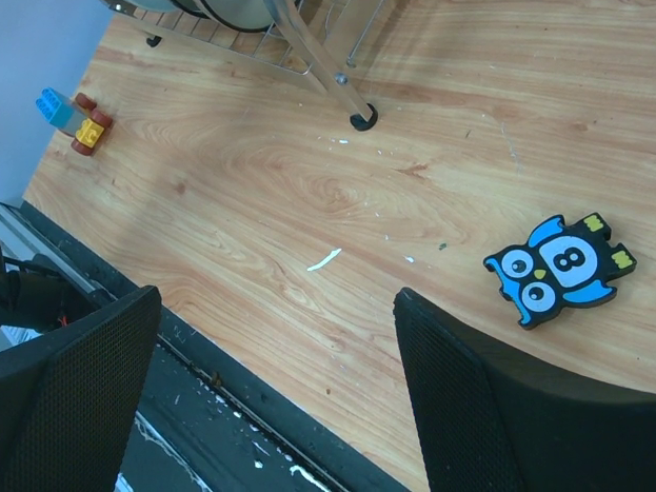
To get the blue owl block at pixel (553, 271) sliding toward the black strip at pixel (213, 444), which side of it do I hit, right or left, camera view?
1. left
2. right
2
To slide the blue owl block at pixel (553, 271) toward the black strip, which way do I push it, right or left, from the camera's view?
1. left
2. right
1
